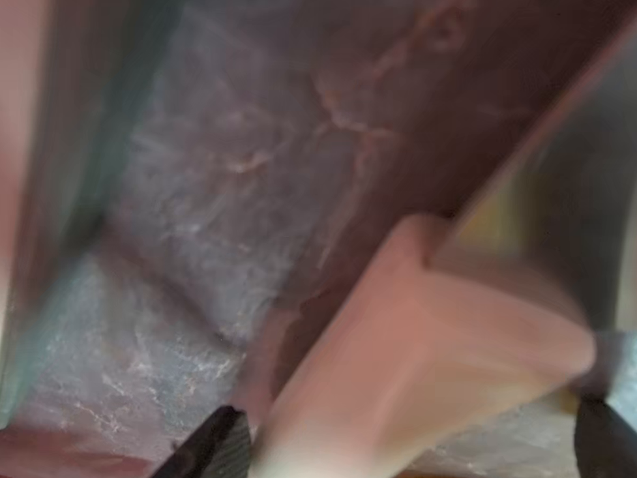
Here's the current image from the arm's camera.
Operator: pixel (136, 443) further from lens than pixel (253, 230)
Options: Yes | No
Robot: Yes
Operator: pixel (457, 123) further from lens than pixel (179, 319)
Options: No | Yes
Robot: No
Operator: Give the depth of pixel (416, 134) relative to the camera.
Options: 47 millimeters | 26 millimeters | 87 millimeters
Robot: 47 millimeters
Operator: How far into the scene is pixel (622, 107), counting from the camera?
Options: 72 millimeters | 37 millimeters | 19 millimeters
Robot: 37 millimeters
Operator: What depth would a depth sensor at the camera report for pixel (325, 62)?
Options: 68 millimeters | 44 millimeters | 164 millimeters | 106 millimeters
Robot: 44 millimeters
Operator: If you stretched a string from pixel (622, 107) straight to pixel (416, 134), how long would it be in millimeters? A rough figure will do.
Robot: 21 millimeters
Operator: Measure pixel (253, 230) to pixel (179, 319), straight line.
Options: 66 millimeters | 99 millimeters | 45 millimeters
Robot: 45 millimeters
